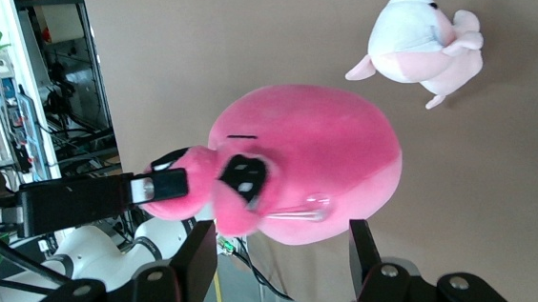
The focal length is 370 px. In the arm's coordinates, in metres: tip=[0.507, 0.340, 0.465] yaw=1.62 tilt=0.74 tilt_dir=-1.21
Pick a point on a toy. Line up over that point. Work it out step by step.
Toy: at (322, 149)
Spot straight below the gripper: (517, 60)
Error right in the picture ≈ -0.048 m
Error up in the picture ≈ -0.007 m
Picture right, in the arm's axes = (cos(yaw), sin(yaw)) = (cos(1.62), sin(1.62)) = (-0.049, 0.999)
Picture up, in the arm's axes = (-sin(yaw), cos(yaw)) = (-0.999, -0.049)
Move = error right × picture right + error up × picture up = -0.048 × (-0.049, 0.999) + (-0.007) × (-0.999, -0.049) = (0.009, -0.048) m
Goal = tip + move = (0.507, 0.340) + (0.009, -0.048) = (0.516, 0.292) m
Distance to move = √(0.009² + (-0.048)²) = 0.049 m
Lined up to begin with (within 0.02 m)? 0.049 ≥ 0.02, so no
